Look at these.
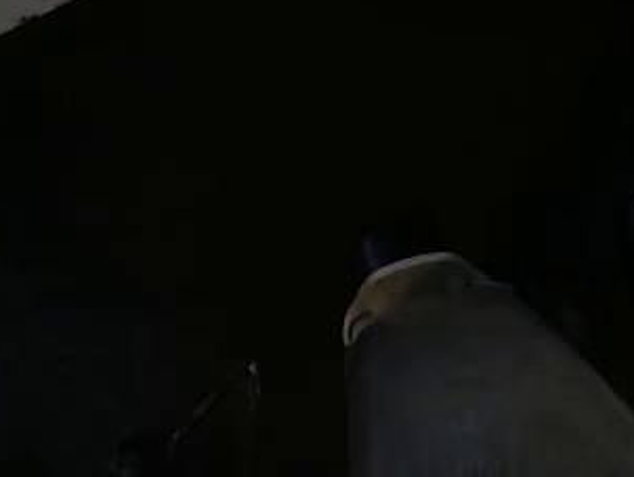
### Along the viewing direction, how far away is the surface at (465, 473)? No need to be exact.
The z-distance from the camera to the surface at (465, 473) is 5 inches.

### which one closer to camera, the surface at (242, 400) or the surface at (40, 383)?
Between the surface at (242, 400) and the surface at (40, 383), the one closer to the camera is the surface at (242, 400).

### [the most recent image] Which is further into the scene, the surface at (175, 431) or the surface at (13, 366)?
Seen from the camera, of the surface at (175, 431) and the surface at (13, 366) the further one is the surface at (13, 366).

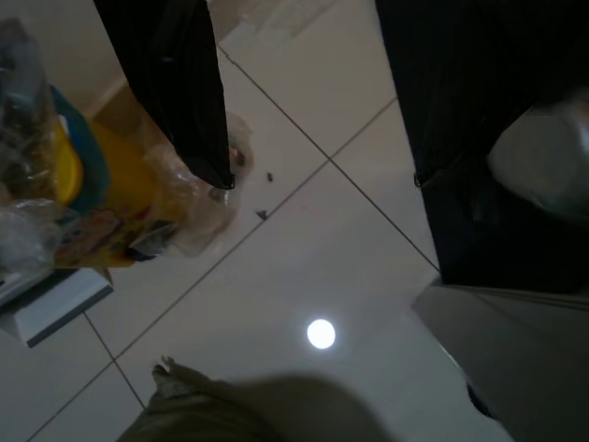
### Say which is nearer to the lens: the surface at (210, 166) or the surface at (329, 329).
In this photo, of the surface at (210, 166) and the surface at (329, 329), the one closer to the camera is the surface at (210, 166).

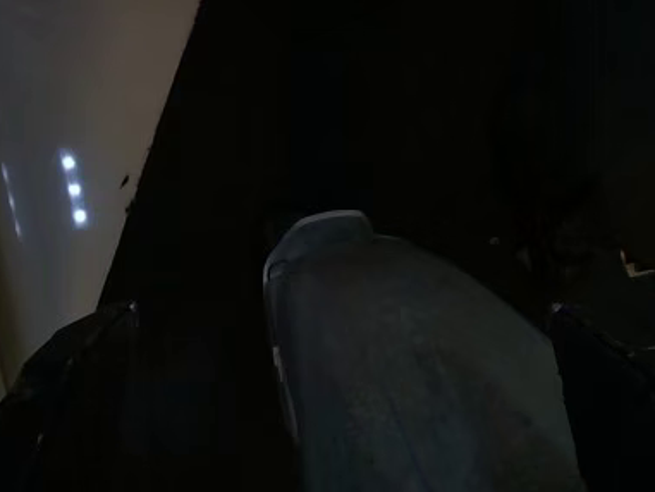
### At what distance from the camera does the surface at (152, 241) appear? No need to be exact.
The image puts the surface at (152, 241) at a depth of 24 inches.

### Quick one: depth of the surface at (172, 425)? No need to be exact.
The z-distance from the camera to the surface at (172, 425) is 24 inches.

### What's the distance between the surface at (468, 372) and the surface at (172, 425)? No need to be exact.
Measured point to point, the surface at (468, 372) and the surface at (172, 425) are 21 inches apart.

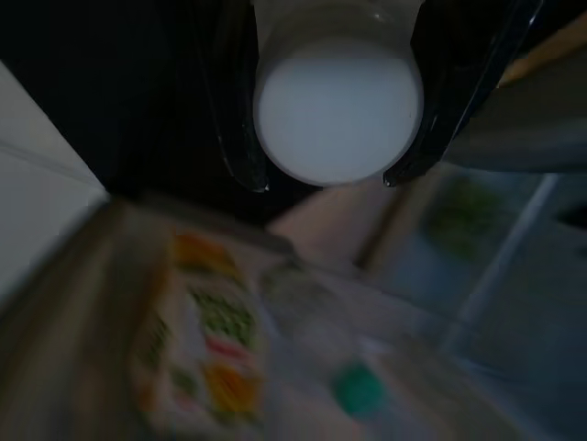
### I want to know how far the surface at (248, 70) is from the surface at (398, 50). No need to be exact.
The surface at (398, 50) lies at a distance from the surface at (248, 70) of about 1 inch.

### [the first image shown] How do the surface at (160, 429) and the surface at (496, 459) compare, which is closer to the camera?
The nearer to the camera, of the surface at (160, 429) and the surface at (496, 459), is the surface at (160, 429).

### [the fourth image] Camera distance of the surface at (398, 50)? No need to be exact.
Seen from the camera, the surface at (398, 50) lies at a depth of 3 inches.

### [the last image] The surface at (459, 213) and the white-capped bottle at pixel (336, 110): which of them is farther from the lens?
Given the surface at (459, 213) and the white-capped bottle at pixel (336, 110), the farther one from the lens is the surface at (459, 213).

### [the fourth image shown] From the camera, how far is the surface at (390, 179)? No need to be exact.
The z-distance from the camera to the surface at (390, 179) is 4 inches.

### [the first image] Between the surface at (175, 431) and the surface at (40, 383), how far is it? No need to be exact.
The surface at (40, 383) and the surface at (175, 431) sit about 22 inches from each other.

